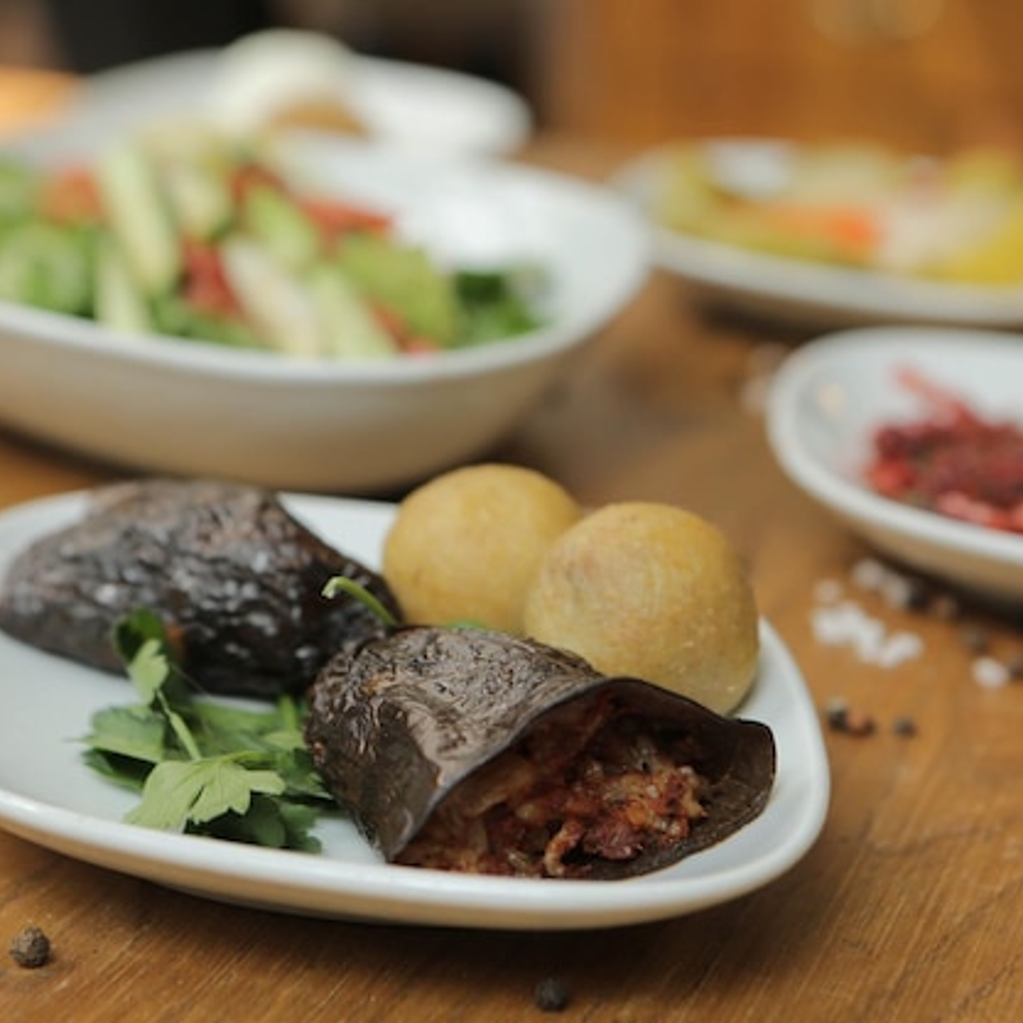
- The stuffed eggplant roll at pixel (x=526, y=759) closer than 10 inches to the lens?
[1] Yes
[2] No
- 2
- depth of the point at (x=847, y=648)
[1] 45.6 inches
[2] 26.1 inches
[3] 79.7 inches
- 2
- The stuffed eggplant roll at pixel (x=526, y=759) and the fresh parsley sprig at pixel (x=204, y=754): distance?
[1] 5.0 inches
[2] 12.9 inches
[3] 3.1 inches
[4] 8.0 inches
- 3
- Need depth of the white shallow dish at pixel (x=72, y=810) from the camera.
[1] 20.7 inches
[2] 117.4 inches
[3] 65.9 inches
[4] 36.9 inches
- 1
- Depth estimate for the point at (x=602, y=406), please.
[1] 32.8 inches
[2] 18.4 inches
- 1
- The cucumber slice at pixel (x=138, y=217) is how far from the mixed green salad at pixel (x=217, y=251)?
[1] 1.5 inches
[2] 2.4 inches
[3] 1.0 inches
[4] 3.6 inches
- 3
